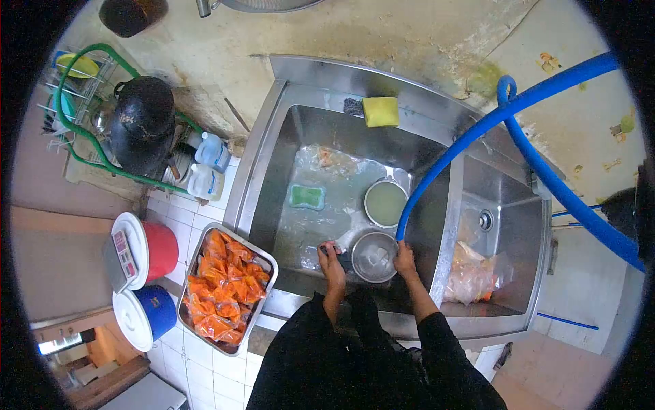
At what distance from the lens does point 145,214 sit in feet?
4.157

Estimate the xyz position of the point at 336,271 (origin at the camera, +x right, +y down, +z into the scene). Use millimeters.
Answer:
(13, 141, 484)

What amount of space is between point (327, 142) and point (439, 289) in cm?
64.3

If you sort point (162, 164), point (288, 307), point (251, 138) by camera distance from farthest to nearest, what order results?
1. point (162, 164)
2. point (251, 138)
3. point (288, 307)

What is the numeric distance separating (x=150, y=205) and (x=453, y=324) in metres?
2.119

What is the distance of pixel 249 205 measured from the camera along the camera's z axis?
19.90 inches

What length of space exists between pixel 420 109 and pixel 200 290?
2.555ft

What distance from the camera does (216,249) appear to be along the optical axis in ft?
1.326

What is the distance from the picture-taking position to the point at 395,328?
488 millimetres

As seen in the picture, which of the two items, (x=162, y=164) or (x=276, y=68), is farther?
(x=162, y=164)

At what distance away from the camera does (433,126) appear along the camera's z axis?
0.562 m

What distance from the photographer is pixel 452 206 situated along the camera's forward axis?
529mm

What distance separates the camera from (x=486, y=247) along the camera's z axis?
83.1 centimetres

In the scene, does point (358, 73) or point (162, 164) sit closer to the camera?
point (358, 73)

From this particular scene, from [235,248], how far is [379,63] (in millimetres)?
560

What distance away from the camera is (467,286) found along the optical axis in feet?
2.324

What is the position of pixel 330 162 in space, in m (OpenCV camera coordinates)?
(-0.002, -0.196, 0.820)

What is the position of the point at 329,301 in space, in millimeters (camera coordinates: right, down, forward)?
(-3, 196, 434)

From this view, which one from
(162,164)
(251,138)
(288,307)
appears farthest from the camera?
(162,164)

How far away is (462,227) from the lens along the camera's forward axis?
2.729ft

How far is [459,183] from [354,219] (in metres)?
0.421

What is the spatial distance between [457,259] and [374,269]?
356 millimetres
